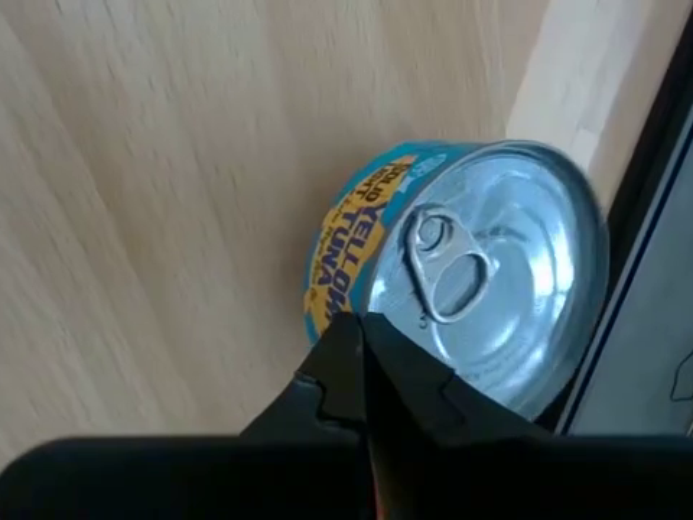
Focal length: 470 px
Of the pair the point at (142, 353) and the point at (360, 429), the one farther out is the point at (142, 353).
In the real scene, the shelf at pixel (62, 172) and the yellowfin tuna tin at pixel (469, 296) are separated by 0.11 metres, point to point.
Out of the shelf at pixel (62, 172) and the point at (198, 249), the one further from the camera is the point at (198, 249).
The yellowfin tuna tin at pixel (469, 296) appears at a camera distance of 0.13 metres.
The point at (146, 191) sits 0.13 metres from the camera.
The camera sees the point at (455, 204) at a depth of 0.13 metres.
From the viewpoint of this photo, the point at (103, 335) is 0.13 metres away.
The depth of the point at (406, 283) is 0.12 metres.
